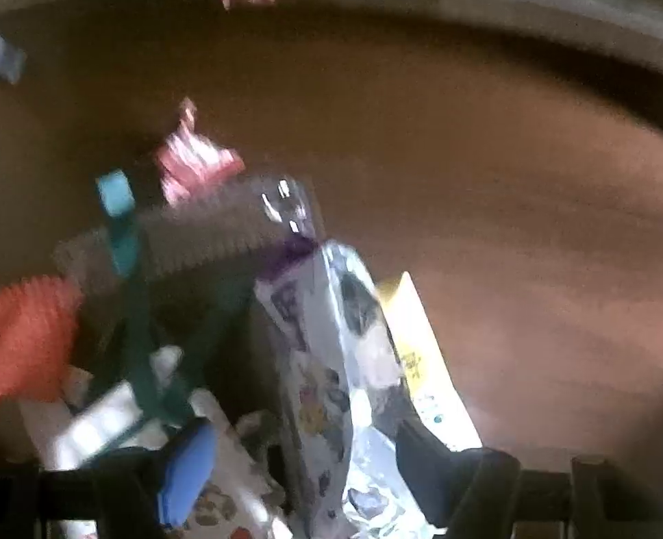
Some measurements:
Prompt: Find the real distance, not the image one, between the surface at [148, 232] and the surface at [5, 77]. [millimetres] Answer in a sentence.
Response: The Euclidean distance from the surface at [148, 232] to the surface at [5, 77] measures 241 mm.

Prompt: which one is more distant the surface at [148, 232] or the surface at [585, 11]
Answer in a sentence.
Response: Comparing the surface at [585, 11] and the surface at [148, 232], the more distant object is the surface at [148, 232].

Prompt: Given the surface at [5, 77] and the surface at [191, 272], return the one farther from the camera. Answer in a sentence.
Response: Between the surface at [191, 272] and the surface at [5, 77], the one that lies farther from the camera is the surface at [5, 77].

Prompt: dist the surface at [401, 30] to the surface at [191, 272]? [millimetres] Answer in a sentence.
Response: Going straight from the surface at [401, 30] to the surface at [191, 272] covers 210 mm.

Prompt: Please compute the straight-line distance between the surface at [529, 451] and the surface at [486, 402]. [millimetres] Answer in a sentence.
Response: Going straight from the surface at [529, 451] to the surface at [486, 402] covers 42 mm.

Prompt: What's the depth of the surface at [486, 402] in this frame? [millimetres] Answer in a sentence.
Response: Looking through the camera, the surface at [486, 402] is about 285 mm away.

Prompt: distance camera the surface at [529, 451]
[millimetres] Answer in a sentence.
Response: The surface at [529, 451] appears at a camera distance of 276 mm.

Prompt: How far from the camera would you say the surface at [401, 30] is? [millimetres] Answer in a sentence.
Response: In this image, the depth of the surface at [401, 30] is roughly 316 mm.

